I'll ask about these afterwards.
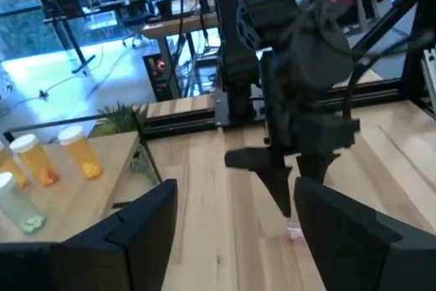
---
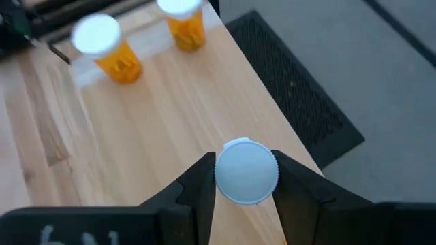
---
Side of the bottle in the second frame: left.
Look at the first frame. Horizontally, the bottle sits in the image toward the left.
